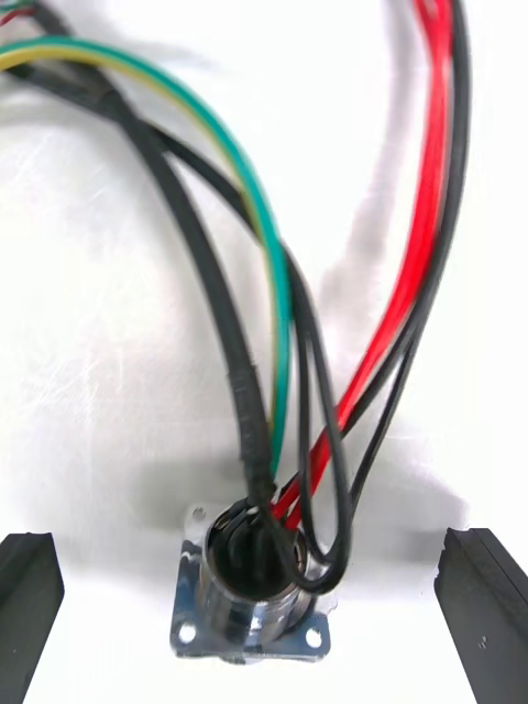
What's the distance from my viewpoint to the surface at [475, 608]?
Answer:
Around 8.8 cm.
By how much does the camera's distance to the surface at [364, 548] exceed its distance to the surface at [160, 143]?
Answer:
Around 2.5 cm.
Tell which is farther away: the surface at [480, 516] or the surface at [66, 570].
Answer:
The surface at [66, 570].
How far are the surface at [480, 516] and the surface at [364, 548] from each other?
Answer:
Around 3.1 cm.
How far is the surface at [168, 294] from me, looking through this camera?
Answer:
Around 10.8 cm.
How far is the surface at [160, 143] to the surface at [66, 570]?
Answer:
Around 12.6 cm.
